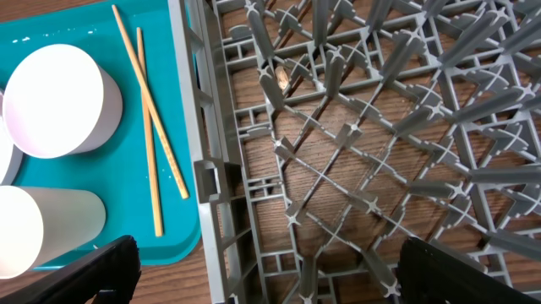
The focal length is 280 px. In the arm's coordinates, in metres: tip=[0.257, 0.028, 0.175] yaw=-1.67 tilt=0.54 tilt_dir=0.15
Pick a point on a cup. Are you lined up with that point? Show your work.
Cup: at (62, 97)
Where the gripper would land: (294, 206)
Offset right in the image ≈ -0.244 m
Offset up in the image ≈ 0.108 m
Image right, in the arm's axes = (cos(yaw), sin(yaw)) = (cos(-1.67), sin(-1.67)) = (-0.099, -0.995)
Image up, in the arm's axes = (-sin(yaw), cos(yaw)) = (0.995, -0.099)
Move = offset right × image right + offset up × image up = -0.244 × (-0.099, -0.995) + 0.108 × (0.995, -0.099) = (0.132, 0.232) m
Target = tip + move = (0.257, 0.028) + (0.132, 0.232) = (0.389, 0.260) m
Length of the move = √(0.132² + 0.232²) = 0.267 m
Lined up (within 0.02 m)? 0.267 ≥ 0.02, so no
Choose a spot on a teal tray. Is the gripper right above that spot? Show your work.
Teal tray: at (106, 171)
Where the gripper would land: (294, 206)
Offset right in the image ≈ -0.218 m
Offset up in the image ≈ 0.031 m
Image right, in the arm's axes = (cos(yaw), sin(yaw)) = (cos(-1.67), sin(-1.67)) = (-0.099, -0.995)
Image up, in the arm's axes = (-sin(yaw), cos(yaw)) = (0.995, -0.099)
Move = offset right × image right + offset up × image up = -0.218 × (-0.099, -0.995) + 0.031 × (0.995, -0.099) = (0.052, 0.214) m
Target = tip + move = (0.257, 0.028) + (0.052, 0.214) = (0.309, 0.242) m
Length of the move = √(0.052² + 0.214²) = 0.220 m
Lined up (within 0.02 m)? 0.220 ≥ 0.02, so no
